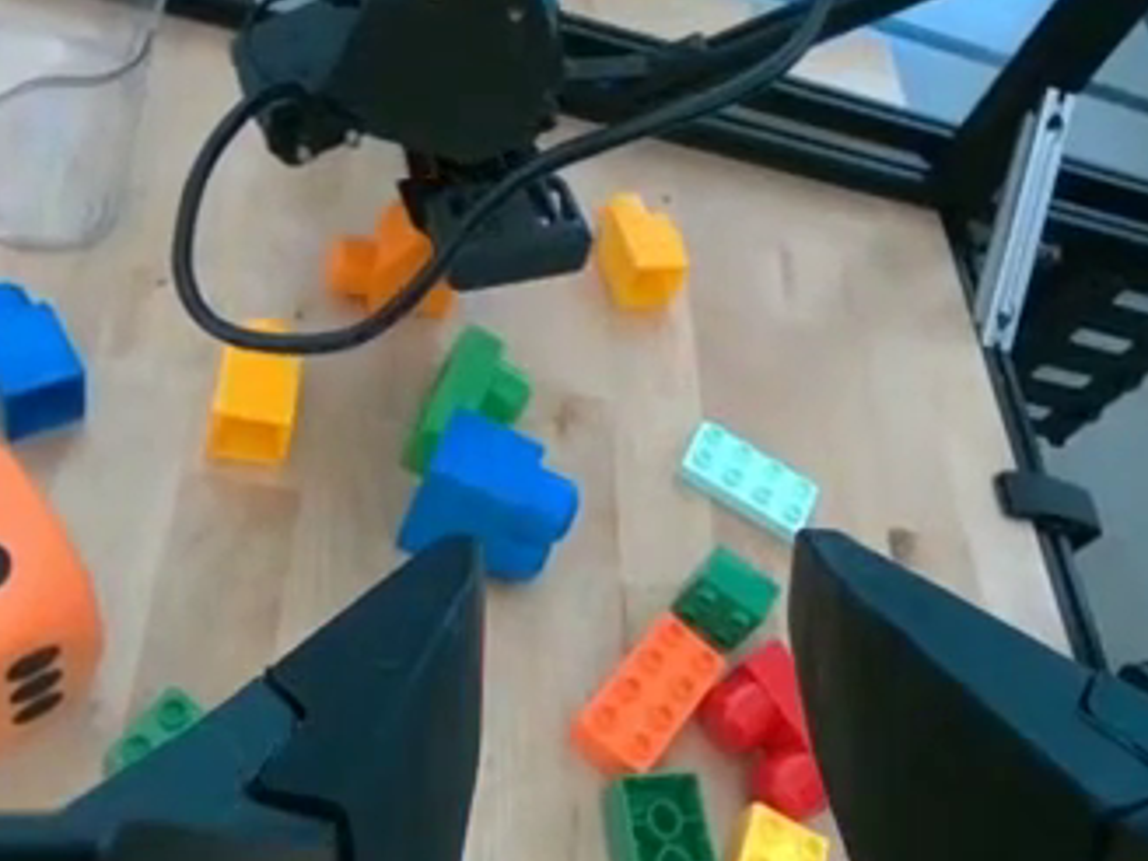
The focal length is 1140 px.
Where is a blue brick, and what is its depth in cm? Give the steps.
Pixel: (19, 344)
Edge pixels: (1, 284), (50, 430)
Span in the image = sqrt((50 - 1)**2 + (430 - 284)**2) = 154 px
Physical span ~ 6.1 cm
Distance = focal length * physical span / span in the image = 1140 * 6.1 / 154 = 45.2 cm
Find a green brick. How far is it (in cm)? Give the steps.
Pixel: (659, 820)
Edge pixels: (610, 855), (709, 833)
Span in the image = sqrt((709 - 610)**2 + (855 - 833)**2) = 101 px
Physical span ~ 3.7 cm
Distance = focal length * physical span / span in the image = 1140 * 3.7 / 101 = 41.8 cm
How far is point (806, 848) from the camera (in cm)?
41.6
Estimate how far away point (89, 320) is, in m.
0.484
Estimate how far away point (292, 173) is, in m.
0.573
